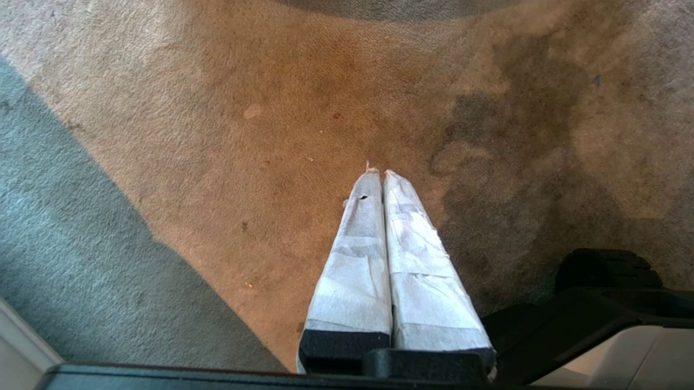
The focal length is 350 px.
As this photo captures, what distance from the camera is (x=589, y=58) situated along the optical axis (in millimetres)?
486

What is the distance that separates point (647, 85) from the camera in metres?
0.489

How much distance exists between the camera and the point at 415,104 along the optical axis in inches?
19.85

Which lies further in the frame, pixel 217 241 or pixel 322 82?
pixel 217 241

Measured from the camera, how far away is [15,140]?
530mm

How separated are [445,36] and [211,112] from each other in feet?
1.161

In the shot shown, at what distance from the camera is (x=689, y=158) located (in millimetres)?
504

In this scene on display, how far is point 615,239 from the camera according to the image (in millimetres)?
527

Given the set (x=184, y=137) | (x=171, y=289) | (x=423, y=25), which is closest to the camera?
(x=423, y=25)

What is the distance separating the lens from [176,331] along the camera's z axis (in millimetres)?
576

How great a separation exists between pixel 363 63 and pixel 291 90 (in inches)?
4.32

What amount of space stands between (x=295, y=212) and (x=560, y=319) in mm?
361

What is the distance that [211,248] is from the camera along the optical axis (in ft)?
1.799

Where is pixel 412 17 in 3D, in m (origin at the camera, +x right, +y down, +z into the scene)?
(0.092, -0.258, 0.486)

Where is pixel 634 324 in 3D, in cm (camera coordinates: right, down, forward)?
(23.4, 9.9, 28.4)

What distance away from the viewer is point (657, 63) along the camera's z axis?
48.4 cm

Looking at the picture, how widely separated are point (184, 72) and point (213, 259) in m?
0.284

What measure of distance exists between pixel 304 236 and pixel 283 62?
260 millimetres

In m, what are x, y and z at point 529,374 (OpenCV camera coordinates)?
(0.165, 0.155, 0.314)

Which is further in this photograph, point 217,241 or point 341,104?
point 217,241

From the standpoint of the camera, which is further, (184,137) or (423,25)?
(184,137)

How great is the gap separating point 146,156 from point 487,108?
511 millimetres

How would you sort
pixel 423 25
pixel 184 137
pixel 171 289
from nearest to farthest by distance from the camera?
1. pixel 423 25
2. pixel 184 137
3. pixel 171 289
